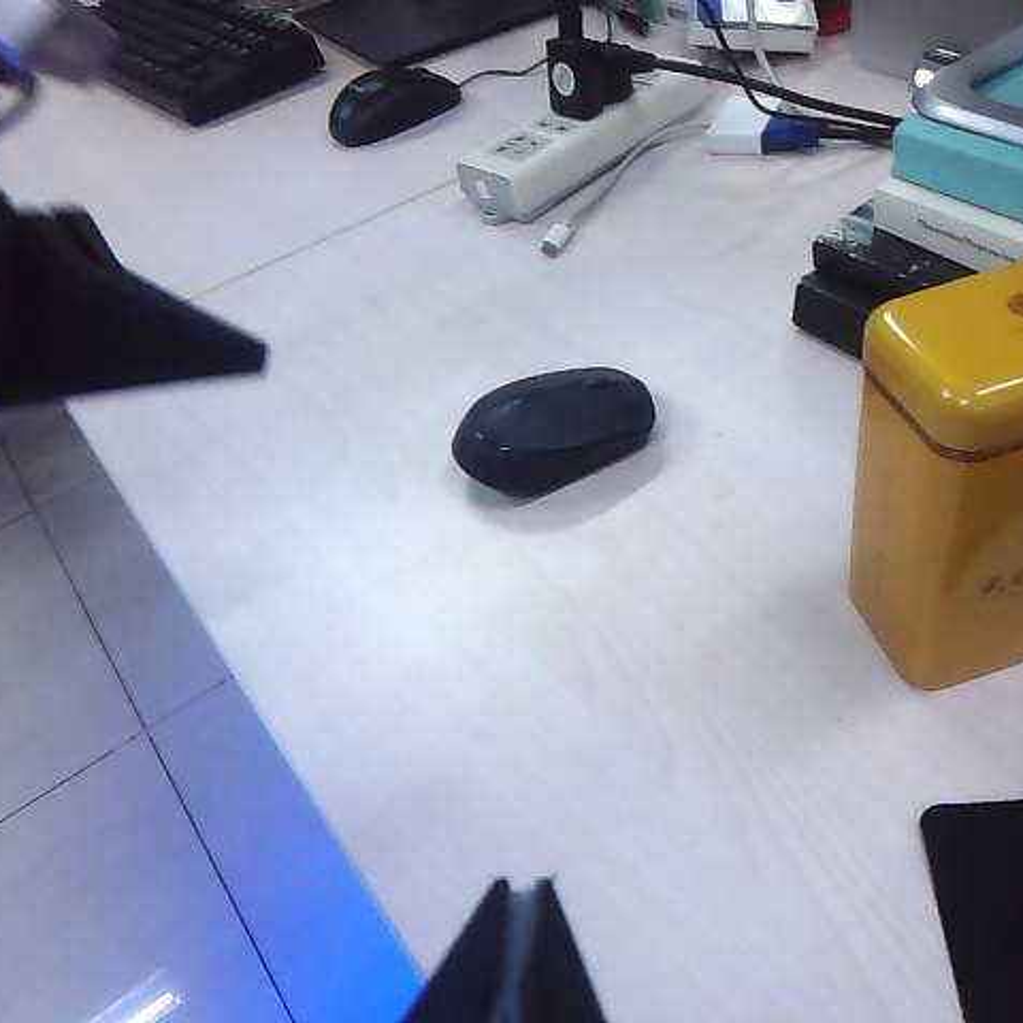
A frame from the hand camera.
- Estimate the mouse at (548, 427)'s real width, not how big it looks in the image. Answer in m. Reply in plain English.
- Side to side, the width of the mouse at (548, 427) is about 0.055 m.
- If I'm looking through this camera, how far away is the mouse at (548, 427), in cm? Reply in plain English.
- In camera coordinates, the mouse at (548, 427) has a depth of 43.9 cm.
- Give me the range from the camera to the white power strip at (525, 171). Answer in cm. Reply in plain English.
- Looking through the camera, the white power strip at (525, 171) is about 62.2 cm away.
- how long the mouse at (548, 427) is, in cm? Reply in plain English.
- Taking its longest dimension, the mouse at (548, 427) measures about 9.5 cm.
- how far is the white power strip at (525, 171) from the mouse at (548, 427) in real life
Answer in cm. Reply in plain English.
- Measured in 3D, the distance from the mouse at (548, 427) to the white power strip at (525, 171) is 25.8 cm.
